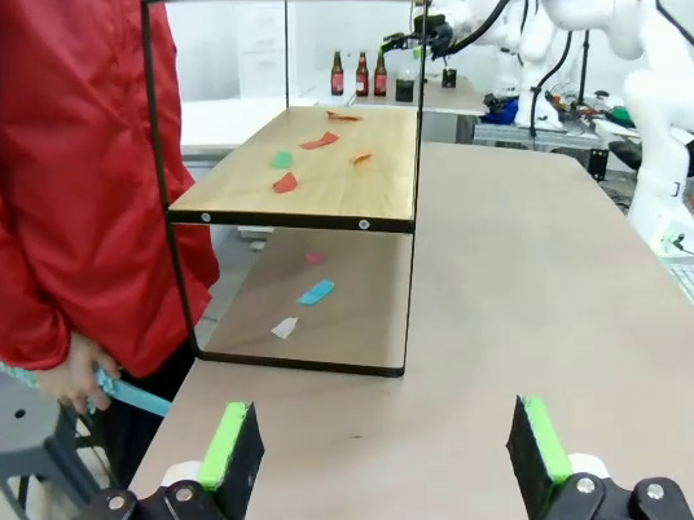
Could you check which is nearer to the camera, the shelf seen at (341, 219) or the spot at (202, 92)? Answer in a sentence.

Checking the shelf seen at (341, 219) against the spot at (202, 92), the one with less depth is the shelf seen at (341, 219).

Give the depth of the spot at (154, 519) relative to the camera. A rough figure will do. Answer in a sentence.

The distance from the camera to the spot at (154, 519) is 3 inches.

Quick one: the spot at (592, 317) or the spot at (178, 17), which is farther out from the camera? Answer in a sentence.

Between the spot at (178, 17) and the spot at (592, 317), the object deeper in the scene is the spot at (178, 17).

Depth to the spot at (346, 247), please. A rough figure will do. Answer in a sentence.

The distance from the camera to the spot at (346, 247) is 26 inches.

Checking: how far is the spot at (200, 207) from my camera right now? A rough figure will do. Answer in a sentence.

In this image, the depth of the spot at (200, 207) is roughly 14 inches.

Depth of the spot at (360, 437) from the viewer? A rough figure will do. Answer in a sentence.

The distance from the camera to the spot at (360, 437) is 14 inches.

